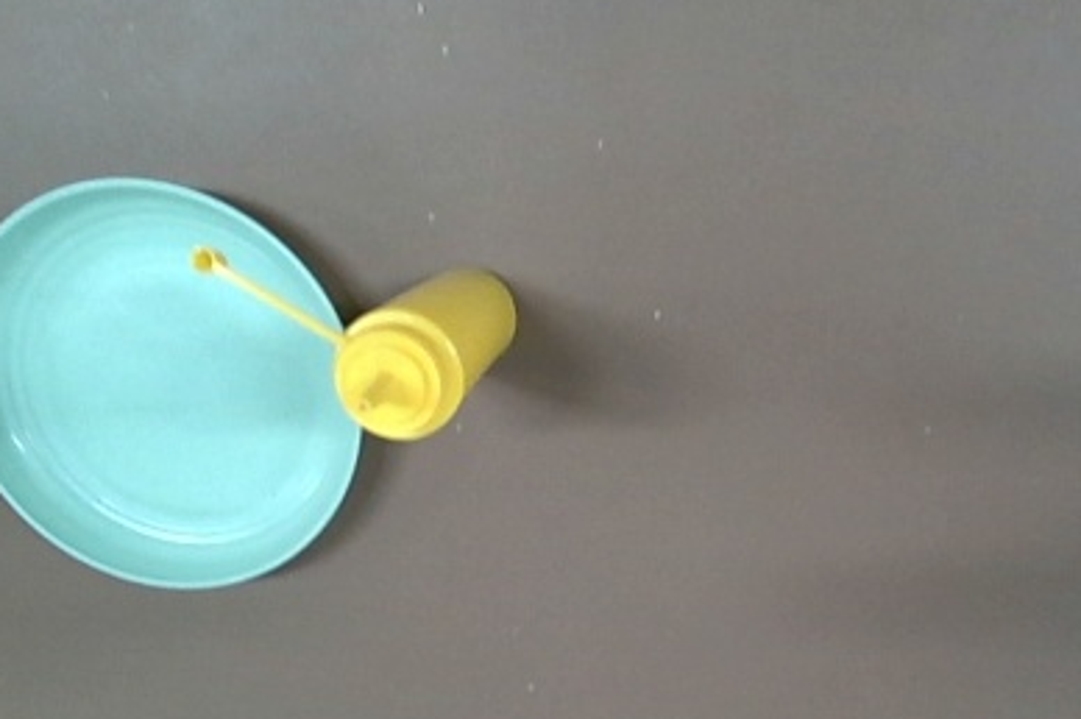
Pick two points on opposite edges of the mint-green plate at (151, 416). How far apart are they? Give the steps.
Physical size ≈ 19.9 cm
Edges: (111, 180), (191, 587)
Size in pixels = √((191 − 111)² + (587 − 180)²) = 415 px
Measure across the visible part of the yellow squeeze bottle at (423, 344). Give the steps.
Physical size ≈ 4.4 cm
Edges: (398, 299), (458, 406)
Size in pixels = √((458 − 398)² + (406 − 299)²) = 123 px
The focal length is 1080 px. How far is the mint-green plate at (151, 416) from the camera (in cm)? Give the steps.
Depth = focal length × physical size / size in pixels = 1080 × 19.9 / 415 = 51.8 cm
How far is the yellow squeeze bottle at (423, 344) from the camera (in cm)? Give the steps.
Depth = focal length × physical size / size in pixels = 1080 × 4.4 / 123 = 38.6 cm
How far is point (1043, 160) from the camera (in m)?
0.486
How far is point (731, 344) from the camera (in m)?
0.518
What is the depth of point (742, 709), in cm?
58.4
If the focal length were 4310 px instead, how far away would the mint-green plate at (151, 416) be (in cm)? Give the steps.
Depth = focal length × physical size / size in pixels = 4310 × 19.9 / 415 = 206.7 cm
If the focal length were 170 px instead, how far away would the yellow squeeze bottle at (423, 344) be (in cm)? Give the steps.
Depth = focal length × physical size / size in pixels = 170 × 4.4 / 123 = 6.1 cm
